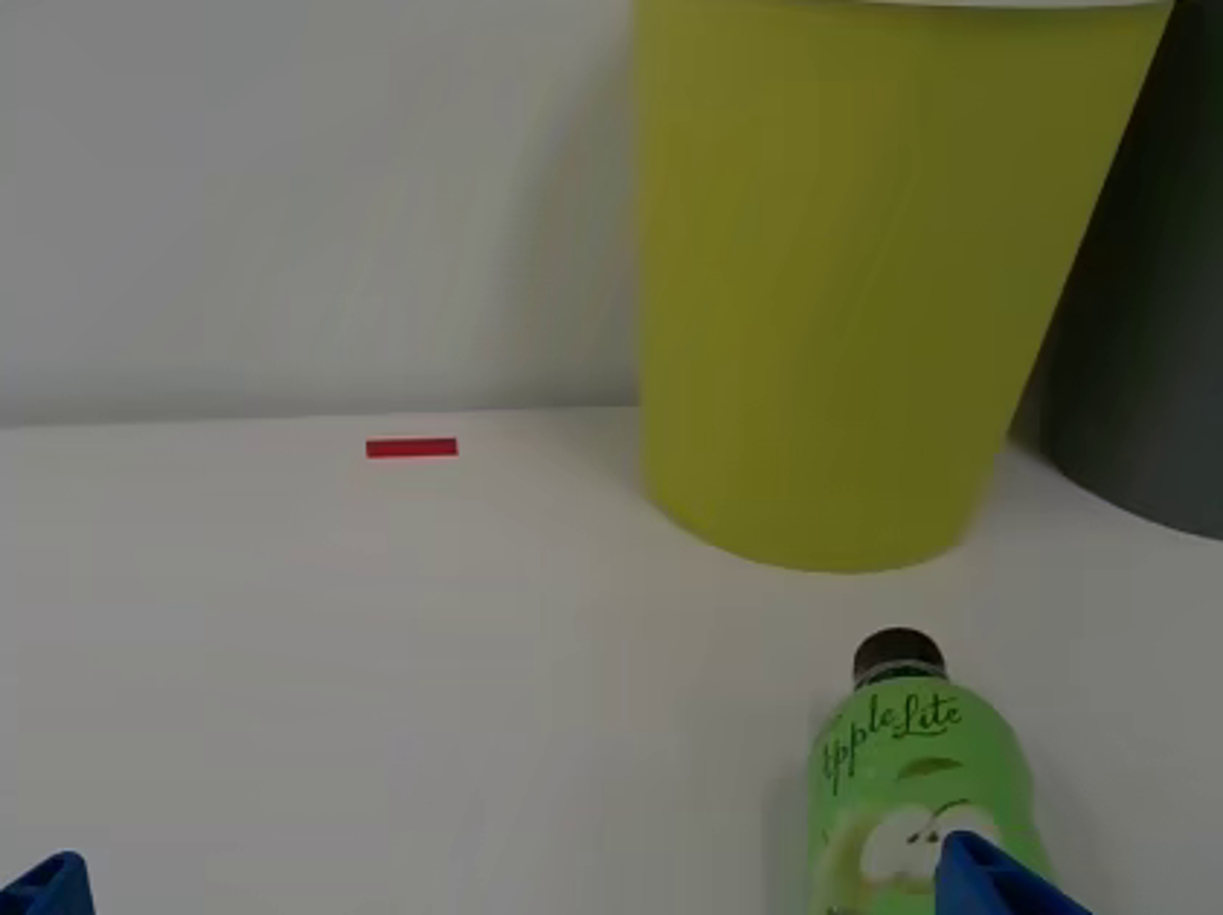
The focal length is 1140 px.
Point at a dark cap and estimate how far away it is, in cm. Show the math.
Position in the image: (884, 652)
Edge pixels: (854, 660), (938, 648)
Apparent size = √((938 - 854)² + (660 - 648)²) = 85 px
Real size ≈ 2.7 cm
Distance from the camera = focal length · real size / apparent size = 1140 · 2.7 / 85 = 36.2 cm
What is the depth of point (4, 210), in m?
0.542
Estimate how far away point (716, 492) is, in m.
0.496
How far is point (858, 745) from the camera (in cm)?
32.6
